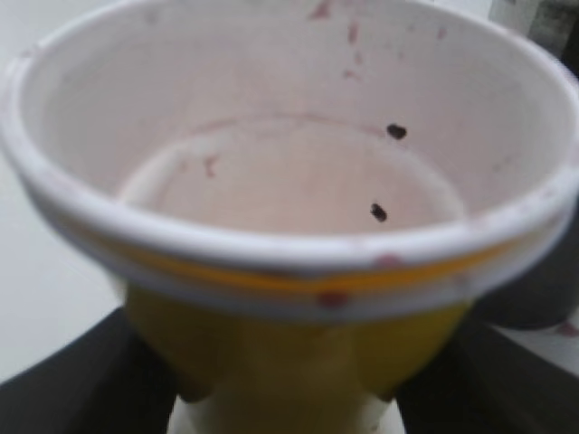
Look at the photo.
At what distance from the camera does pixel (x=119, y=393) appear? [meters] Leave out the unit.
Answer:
0.068
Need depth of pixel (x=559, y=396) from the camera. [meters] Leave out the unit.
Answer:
0.062
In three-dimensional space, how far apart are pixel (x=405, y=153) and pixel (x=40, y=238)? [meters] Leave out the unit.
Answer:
0.153
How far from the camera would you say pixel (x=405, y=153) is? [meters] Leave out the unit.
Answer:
0.086
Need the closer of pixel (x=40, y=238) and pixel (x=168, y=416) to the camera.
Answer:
pixel (x=168, y=416)
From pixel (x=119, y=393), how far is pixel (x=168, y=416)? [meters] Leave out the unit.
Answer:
0.036
